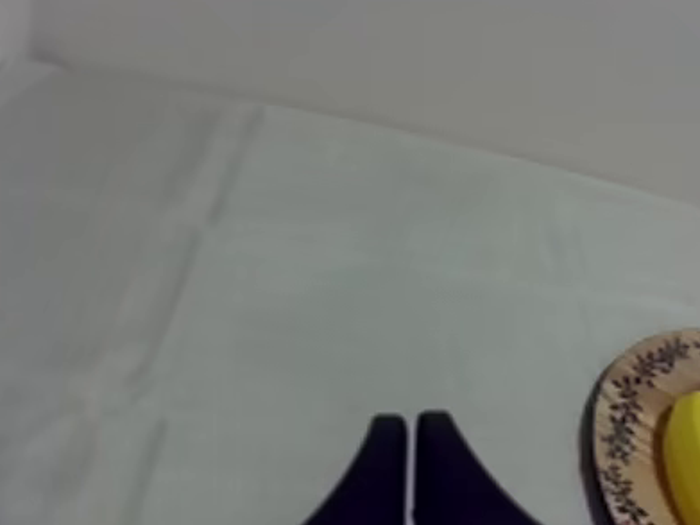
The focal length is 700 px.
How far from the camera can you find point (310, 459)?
0.342 m

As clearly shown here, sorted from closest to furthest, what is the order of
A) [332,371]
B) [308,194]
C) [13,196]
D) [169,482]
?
[169,482] → [332,371] → [13,196] → [308,194]

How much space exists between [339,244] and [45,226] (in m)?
0.211

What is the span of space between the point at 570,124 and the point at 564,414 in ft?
1.208

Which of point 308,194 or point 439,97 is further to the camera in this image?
point 439,97

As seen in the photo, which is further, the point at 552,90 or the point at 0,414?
the point at 552,90

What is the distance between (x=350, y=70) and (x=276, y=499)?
453mm

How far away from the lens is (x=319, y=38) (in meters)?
0.639

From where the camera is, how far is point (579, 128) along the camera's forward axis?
673 millimetres

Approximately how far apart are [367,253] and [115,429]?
23.4 centimetres

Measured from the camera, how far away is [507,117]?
26.47 inches

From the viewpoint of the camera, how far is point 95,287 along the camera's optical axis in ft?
1.340

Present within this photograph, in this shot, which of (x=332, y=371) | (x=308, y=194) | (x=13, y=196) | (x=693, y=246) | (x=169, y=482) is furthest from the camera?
(x=693, y=246)

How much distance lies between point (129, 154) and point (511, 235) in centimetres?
31.9

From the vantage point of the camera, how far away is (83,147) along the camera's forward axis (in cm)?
53.6

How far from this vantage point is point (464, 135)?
0.685 meters

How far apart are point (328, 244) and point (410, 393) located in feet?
0.474

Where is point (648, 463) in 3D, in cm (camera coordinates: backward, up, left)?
(-36.9, -11.9, -17.5)

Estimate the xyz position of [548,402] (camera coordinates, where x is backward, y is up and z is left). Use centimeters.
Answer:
(-41.1, -8.7, -12.3)

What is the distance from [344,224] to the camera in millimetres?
525

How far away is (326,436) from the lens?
1.169ft

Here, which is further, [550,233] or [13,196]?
[550,233]

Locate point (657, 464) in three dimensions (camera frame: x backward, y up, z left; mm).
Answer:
(-370, -120, -182)
